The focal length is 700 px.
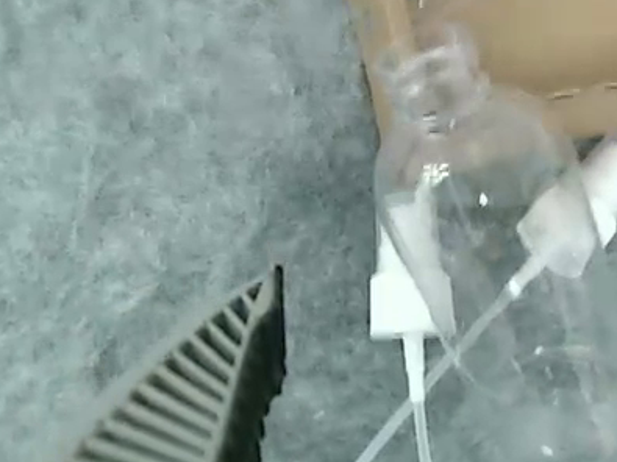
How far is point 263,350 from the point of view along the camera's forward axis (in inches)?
4.53

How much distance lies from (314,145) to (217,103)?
30mm

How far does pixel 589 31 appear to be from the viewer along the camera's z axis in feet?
0.749

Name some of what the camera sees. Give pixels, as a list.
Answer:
- uncapped clear bottle (486, 191)

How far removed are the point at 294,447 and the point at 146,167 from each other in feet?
0.282

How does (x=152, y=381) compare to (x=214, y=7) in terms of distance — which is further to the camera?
(x=214, y=7)

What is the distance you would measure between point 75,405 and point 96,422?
103mm

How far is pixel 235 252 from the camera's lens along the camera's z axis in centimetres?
19.5

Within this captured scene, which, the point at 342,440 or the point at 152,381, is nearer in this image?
the point at 152,381

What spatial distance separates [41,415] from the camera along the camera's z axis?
19.1 cm

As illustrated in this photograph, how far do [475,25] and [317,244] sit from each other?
9.7 centimetres

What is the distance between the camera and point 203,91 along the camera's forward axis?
20.3 centimetres

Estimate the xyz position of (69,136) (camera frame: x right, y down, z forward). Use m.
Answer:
(-0.066, -0.026, 0.203)

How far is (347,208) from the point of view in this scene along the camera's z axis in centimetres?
19.5

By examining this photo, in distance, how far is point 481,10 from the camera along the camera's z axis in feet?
0.760

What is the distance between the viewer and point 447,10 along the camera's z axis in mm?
232

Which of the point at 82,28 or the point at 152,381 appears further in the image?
the point at 82,28

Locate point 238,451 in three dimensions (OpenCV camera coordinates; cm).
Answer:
(-1.0, 3.0, 9.9)
